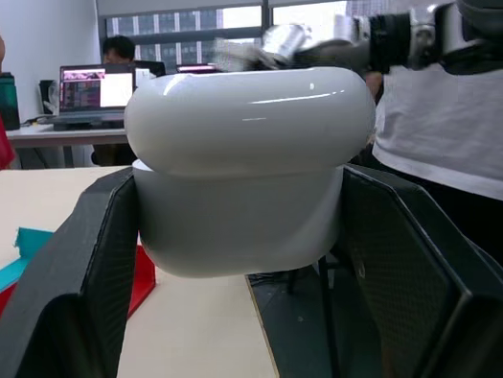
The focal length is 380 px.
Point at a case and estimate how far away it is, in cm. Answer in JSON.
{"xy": [250, 123], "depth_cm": 7.6}
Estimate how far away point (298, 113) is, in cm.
7.7
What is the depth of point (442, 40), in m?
0.35
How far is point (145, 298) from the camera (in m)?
0.33
